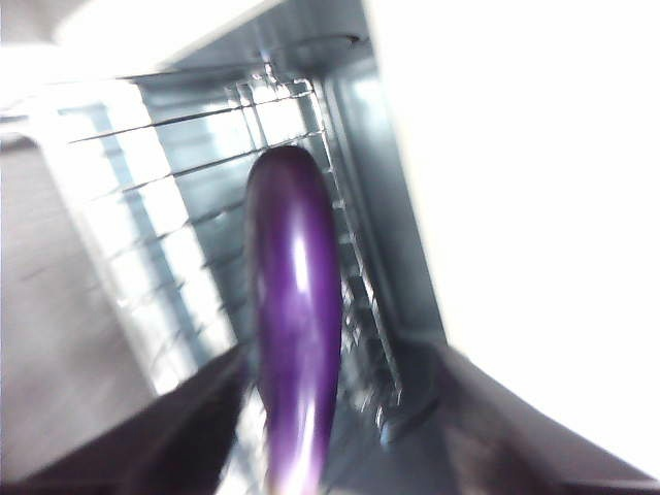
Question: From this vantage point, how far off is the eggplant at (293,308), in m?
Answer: 0.217

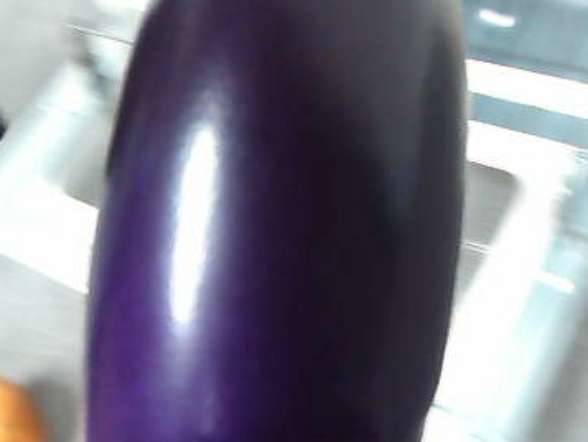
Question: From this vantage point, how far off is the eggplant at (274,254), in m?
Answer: 0.076

